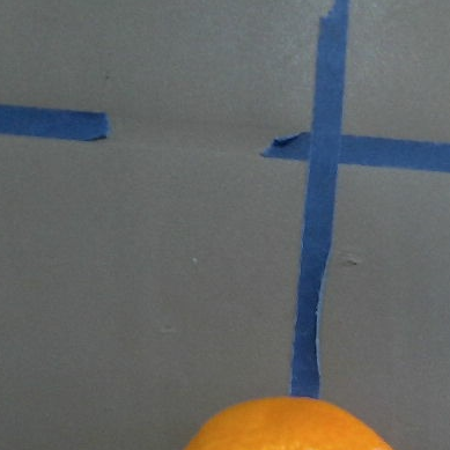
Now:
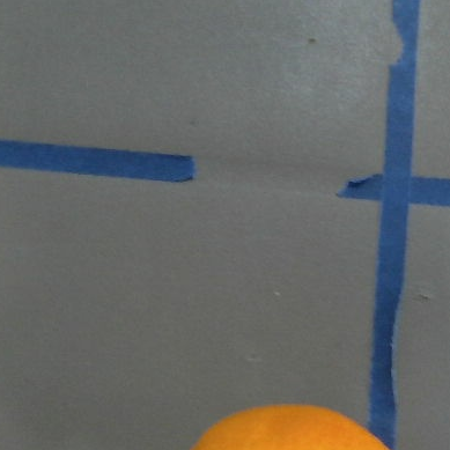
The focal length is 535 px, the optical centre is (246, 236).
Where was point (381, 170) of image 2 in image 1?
[309, 128]
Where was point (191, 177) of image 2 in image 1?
[104, 136]
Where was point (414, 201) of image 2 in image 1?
[344, 161]
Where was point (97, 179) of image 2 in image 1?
[3, 138]
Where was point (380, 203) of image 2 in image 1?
[307, 163]
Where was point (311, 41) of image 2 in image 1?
out of view
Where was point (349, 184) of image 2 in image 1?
[275, 143]
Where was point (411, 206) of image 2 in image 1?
[340, 166]
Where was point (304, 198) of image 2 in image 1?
[226, 158]
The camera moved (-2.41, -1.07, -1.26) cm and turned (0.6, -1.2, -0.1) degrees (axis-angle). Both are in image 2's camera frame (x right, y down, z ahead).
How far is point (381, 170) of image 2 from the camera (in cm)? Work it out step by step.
Match in image 1: (309, 128)
Lens distortion: small
Without the rotation = (309, 128) rotated by (-0.6, 1.2, 0.1) degrees = (320, 134)
Disparity in x = 320 - 381 = -61 px
Pixels from centre = 320 - 246 = 74 px
Depth = (focal length · move right - pixels from centre · move ahead) / disparity = (535 · (-2.41) - 74 · (-1.26)) / (-61) = (-1289.35 - (-93.24)) / (-61) = -1196.11 / (-61) = 19.6 cm
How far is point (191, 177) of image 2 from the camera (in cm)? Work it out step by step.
Match in image 1: (104, 136)
Lens distortion: small
Without the rotation = (104, 136) rotated by (-0.6, 1.2, 0.1) degrees = (116, 142)
Disparity in x = 116 - 191 = -75 px
Pixels from centre = 116 - 246 = -130 px
Depth = (focal length · move right - pixels from centre · move ahead) / disparity = (535 · (-2.41) - (-130) · (-1.26)) / (-75) = (-1289.35 - 163.8) / (-75) = -1453.15 / (-75) = 19.4 cm
